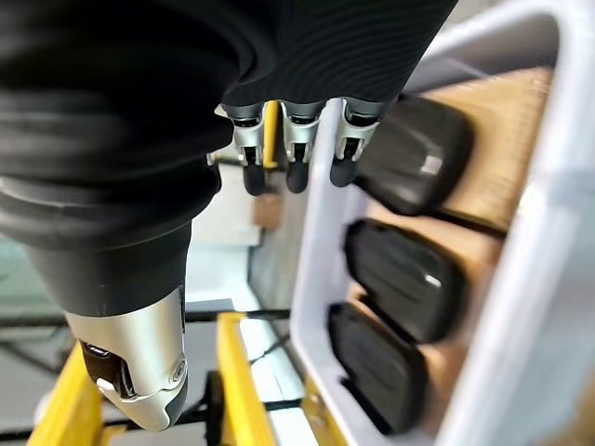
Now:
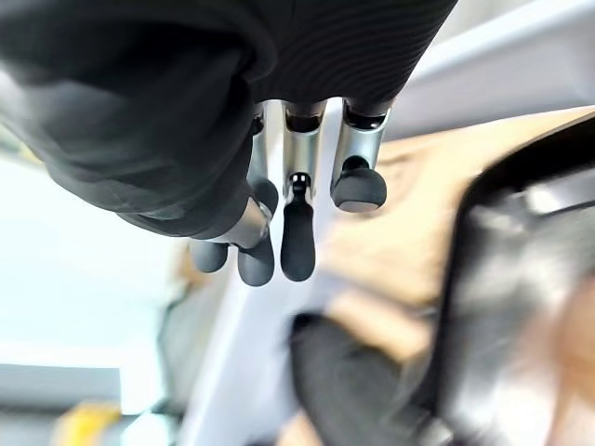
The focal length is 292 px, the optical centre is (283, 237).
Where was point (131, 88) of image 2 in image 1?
on the gripper
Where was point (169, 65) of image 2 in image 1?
on the gripper
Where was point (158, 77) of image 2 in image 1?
on the gripper
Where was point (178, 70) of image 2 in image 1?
on the gripper
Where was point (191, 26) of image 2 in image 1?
on the gripper
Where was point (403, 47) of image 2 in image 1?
on the gripper
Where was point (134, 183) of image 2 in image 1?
on the gripper
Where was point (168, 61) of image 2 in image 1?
on the gripper
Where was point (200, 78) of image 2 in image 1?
on the gripper
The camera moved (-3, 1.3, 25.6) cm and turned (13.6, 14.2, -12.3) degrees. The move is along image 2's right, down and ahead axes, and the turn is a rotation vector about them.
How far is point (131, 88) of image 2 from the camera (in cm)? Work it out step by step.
Match in image 1: it moves with the camera, so can't triangulate
Depth ≈ 4.4 cm
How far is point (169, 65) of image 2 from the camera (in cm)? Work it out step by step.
Match in image 1: it moves with the camera, so can't triangulate
Depth ≈ 4.5 cm
